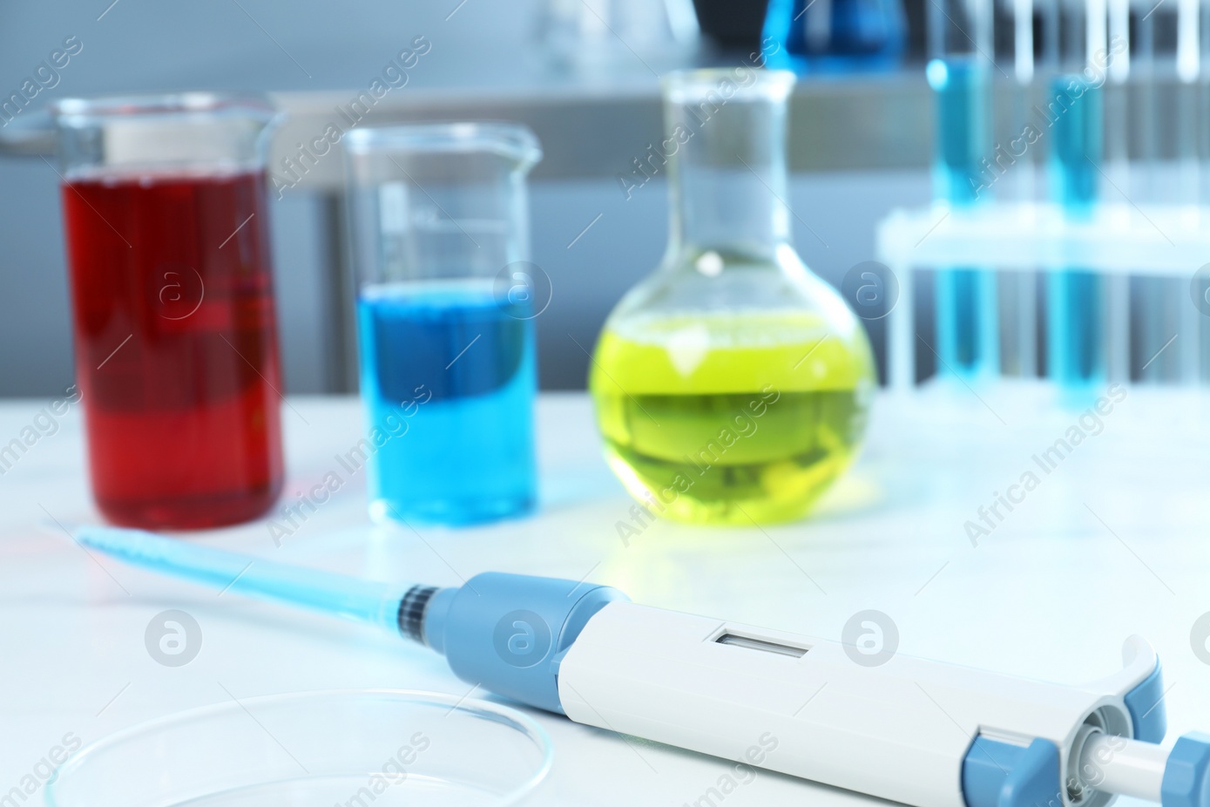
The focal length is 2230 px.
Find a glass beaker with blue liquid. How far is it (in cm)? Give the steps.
Pixel: (445, 318)
Edge pixels: (439, 125), (453, 525)
Size in the image = sqrt((453 - 439)^2 + (525 - 125)^2) = 400 px
Physical size ≈ 10.6 cm
Distance from the camera = focal length * physical size / size in the image = 2230 * 10.6 / 400 = 59.1 cm
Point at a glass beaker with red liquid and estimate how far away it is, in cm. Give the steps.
Pixel: (173, 307)
Edge pixels: (157, 98), (190, 525)
Size in the image = sqrt((190 - 157)^2 + (525 - 98)^2) = 428 px
Physical size ≈ 11.3 cm
Distance from the camera = focal length * physical size / size in the image = 2230 * 11.3 / 428 = 58.9 cm
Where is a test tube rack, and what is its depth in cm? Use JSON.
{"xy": [1122, 255], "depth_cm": 64.8}
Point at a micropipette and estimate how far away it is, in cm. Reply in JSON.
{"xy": [771, 695], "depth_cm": 42.9}
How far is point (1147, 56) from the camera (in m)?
0.694
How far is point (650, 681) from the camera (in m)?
0.439
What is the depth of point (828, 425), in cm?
58.3
